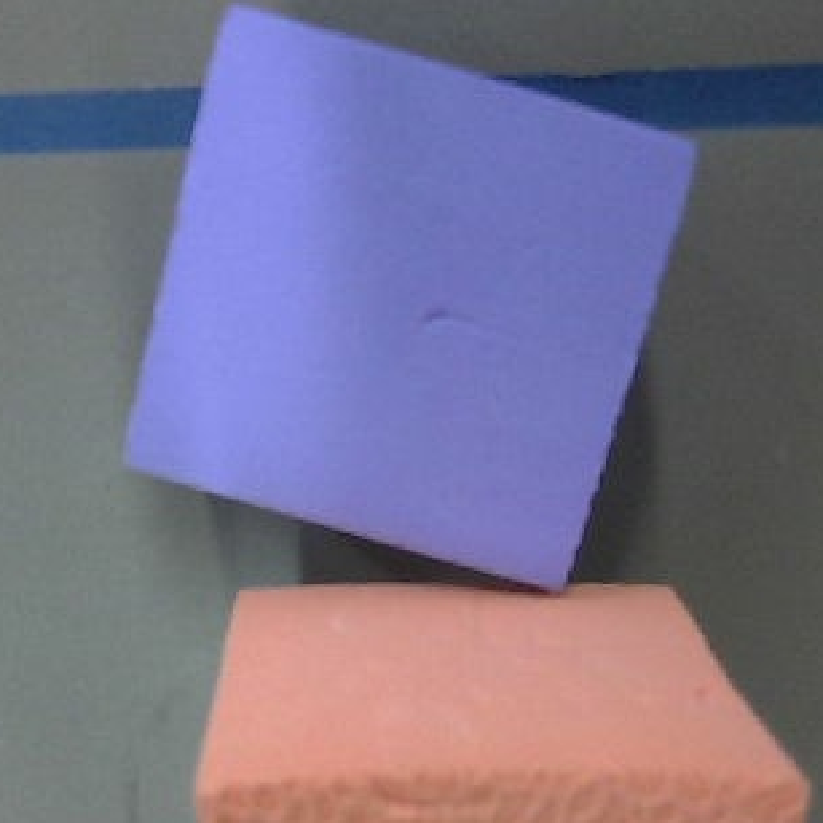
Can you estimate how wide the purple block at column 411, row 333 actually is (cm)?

Close to 5.9 cm.

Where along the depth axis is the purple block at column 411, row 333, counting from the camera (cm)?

Maybe 15.5 cm.

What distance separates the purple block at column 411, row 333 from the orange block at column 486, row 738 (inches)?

~2.2 in

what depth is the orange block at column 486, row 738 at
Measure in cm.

Estimated at 12.5 cm.

